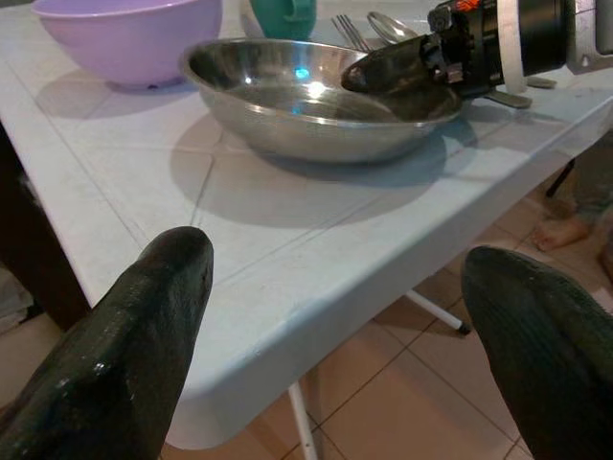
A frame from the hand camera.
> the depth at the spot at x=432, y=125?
Roughly 20.8 cm
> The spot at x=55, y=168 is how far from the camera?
Roughly 23.9 cm
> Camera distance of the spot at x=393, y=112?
Roughly 27.7 cm
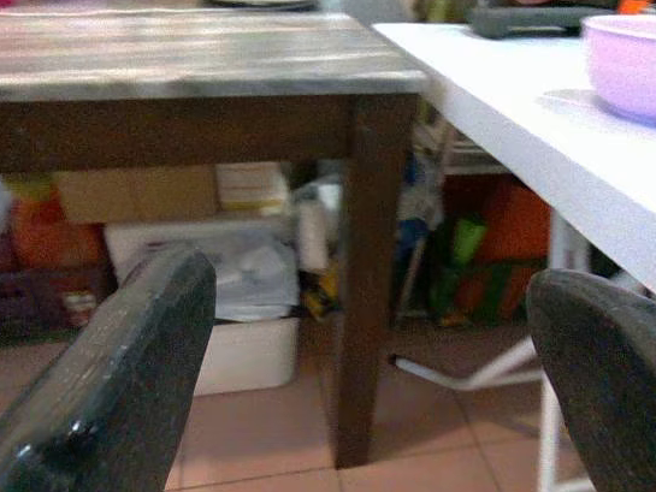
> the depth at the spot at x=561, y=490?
Roughly 68.7 cm
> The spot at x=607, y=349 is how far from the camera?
Roughly 7.5 cm
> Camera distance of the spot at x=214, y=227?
Roughly 98.8 cm
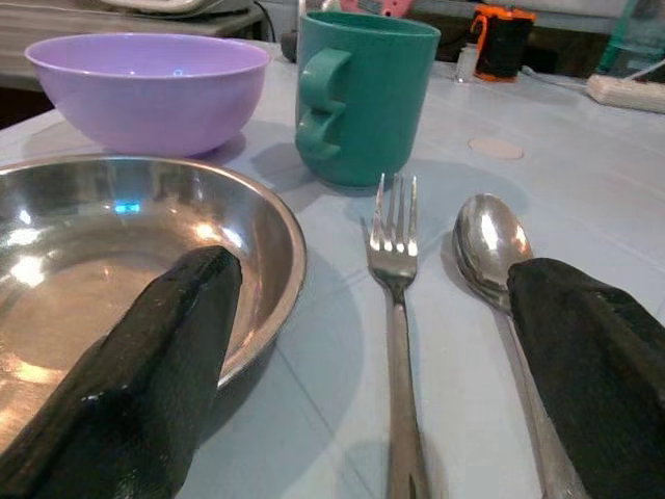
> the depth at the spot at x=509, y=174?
Roughly 31.1 cm
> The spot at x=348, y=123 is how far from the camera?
Roughly 22.3 cm
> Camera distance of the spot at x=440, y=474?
Roughly 12.2 cm
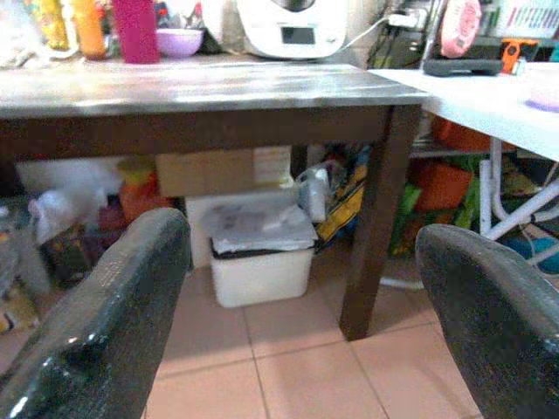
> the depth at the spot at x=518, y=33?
Roughly 103.2 cm
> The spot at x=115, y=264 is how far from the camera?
Roughly 6.9 cm
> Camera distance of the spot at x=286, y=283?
Roughly 108.5 cm
